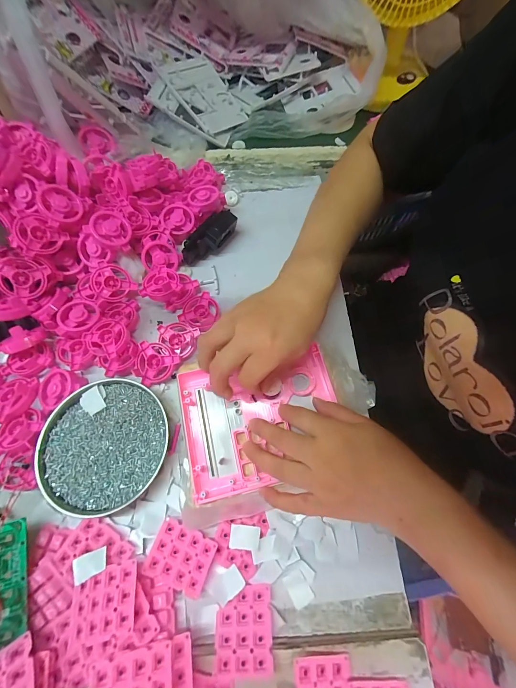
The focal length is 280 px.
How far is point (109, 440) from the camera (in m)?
0.299
